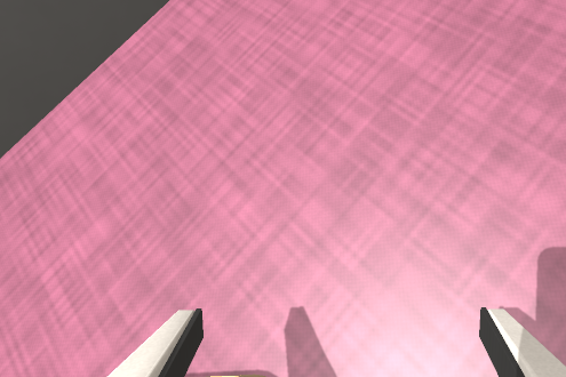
Operator: For alignment with the spot at (144, 161), would you move the gripper left or right? Tell me briefly.
Robot: That's left.
Operator: For alignment with the spot at (560, 138), would you move the gripper left or right? Tell me briefly.
Robot: That's right.
Operator: For alignment with the spot at (220, 206), would you move the gripper left or right? Tell me briefly.
Robot: That's left.
Operator: Is the spot at (220, 206) beyond where the jaws end up after a 10 centimeters advance along their pointing direction?
Robot: nope
